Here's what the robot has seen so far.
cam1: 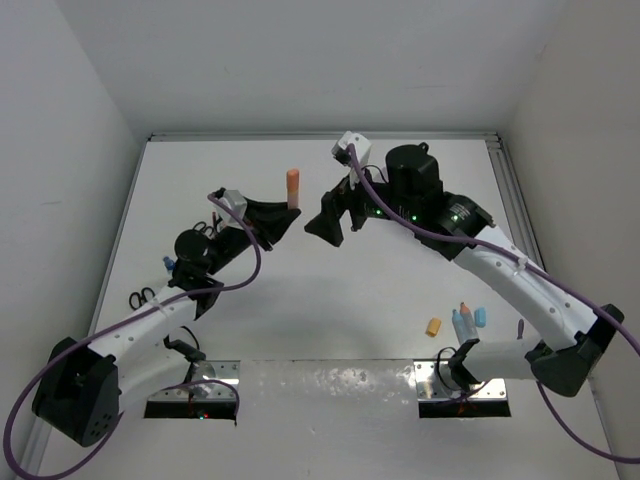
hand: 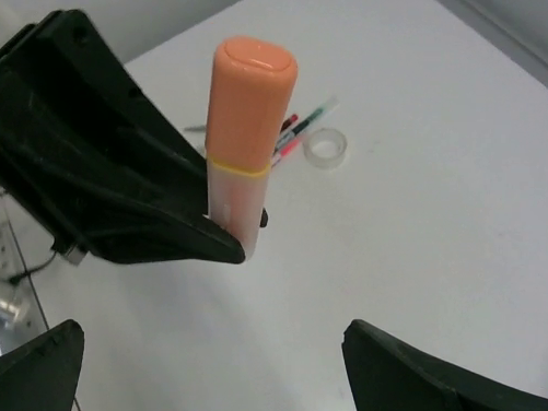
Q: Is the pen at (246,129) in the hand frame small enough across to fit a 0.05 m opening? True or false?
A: true
